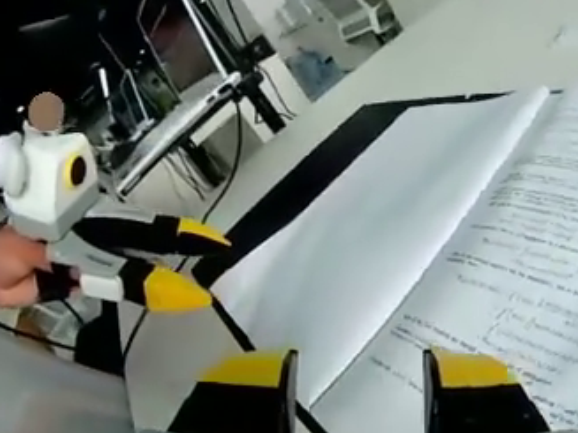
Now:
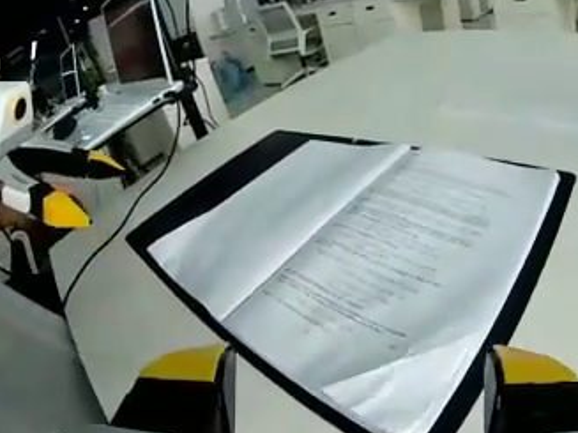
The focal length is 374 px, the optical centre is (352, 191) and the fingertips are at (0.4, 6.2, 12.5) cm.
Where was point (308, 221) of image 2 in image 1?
[431, 225]
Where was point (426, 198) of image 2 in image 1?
out of view
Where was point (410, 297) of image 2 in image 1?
out of view
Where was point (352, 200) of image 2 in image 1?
[492, 182]
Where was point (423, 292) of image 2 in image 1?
out of view
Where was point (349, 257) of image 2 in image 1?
[509, 283]
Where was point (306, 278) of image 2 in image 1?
[440, 330]
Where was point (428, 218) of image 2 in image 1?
out of view
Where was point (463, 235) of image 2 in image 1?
out of view
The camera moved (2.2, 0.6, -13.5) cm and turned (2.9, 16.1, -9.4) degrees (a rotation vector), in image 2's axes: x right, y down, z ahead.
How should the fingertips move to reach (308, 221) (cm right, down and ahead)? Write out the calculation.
Match in image 1: (431, 225)
Lens distortion: small
With the camera's turn undone = (431, 225) rotated by (-2.9, -16.1, 9.4) degrees = (317, 247)
Shift in y = 247 − 221 = 26 px
Pixels from centre = 247 − 191 = 56 px
Depth = (focal length × move down − pixels from centre × move ahead) ÷ shift = (374 × 0.6 − 56 × (-13.5)) ÷ 26 = (224.4 − (-756)) ÷ 26 = 980.4 ÷ 26 = 37.7 cm
Right of the camera = (x − centre x) × depth ÷ focal length = (308 − 352) × 37.7 ÷ 374 = -4.4 cm
Down from the camera = (y − centre y) × depth ÷ focal length = (221 − 191) × 37.7 ÷ 374 = 3.0 cm
From the fingertips = (right, down, depth) − fingertips = (-4.4, 3.0, 37.7) − (0.4, 6.2, 12.5) = (-4.8, -3.2, 25.2) cm
Would the fingertips close on that exact spot? no
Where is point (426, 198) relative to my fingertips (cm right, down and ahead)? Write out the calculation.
Match in image 1: out of view, so can't triangulate
Depth ≈ 35.5 cm
Right of the camera ≈ 7.2 cm
Down from the camera ≈ 0.7 cm
From the fingertips = (right, down, depth) − fingertips = (7.2, 0.7, 35.5) − (0.4, 6.2, 12.5) = (6.8, -5.5, 23.0) cm
Would the fingertips close on that exact spot? no
